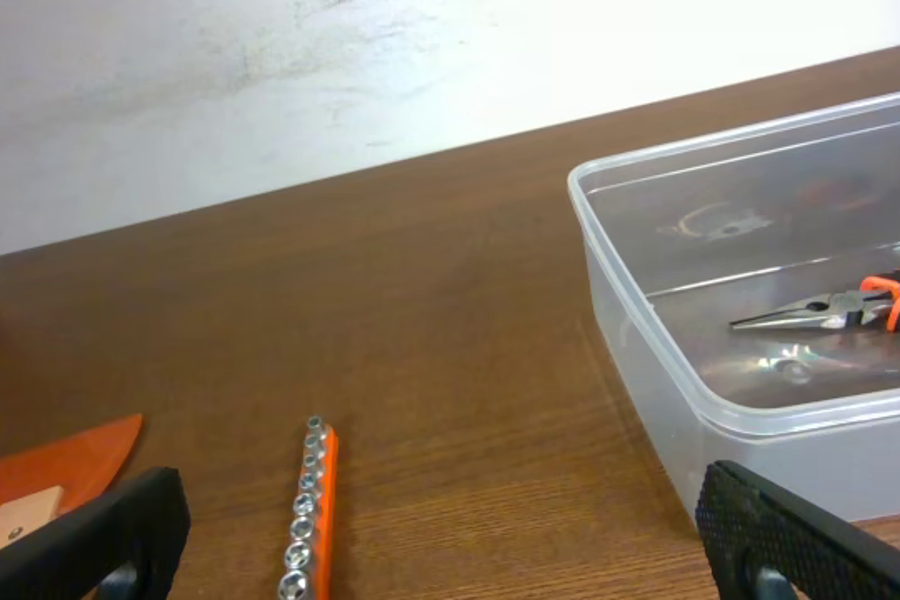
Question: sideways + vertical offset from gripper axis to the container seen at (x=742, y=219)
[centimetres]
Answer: 17.5 to the right, 2.4 down

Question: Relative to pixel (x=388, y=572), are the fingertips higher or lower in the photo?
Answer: higher

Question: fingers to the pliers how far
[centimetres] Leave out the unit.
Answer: 31.3

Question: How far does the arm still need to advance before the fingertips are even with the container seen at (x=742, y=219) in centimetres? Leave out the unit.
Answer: 23.7

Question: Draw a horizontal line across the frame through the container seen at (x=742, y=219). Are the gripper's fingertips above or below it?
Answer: below

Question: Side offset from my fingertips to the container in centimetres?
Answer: 17.5 to the right

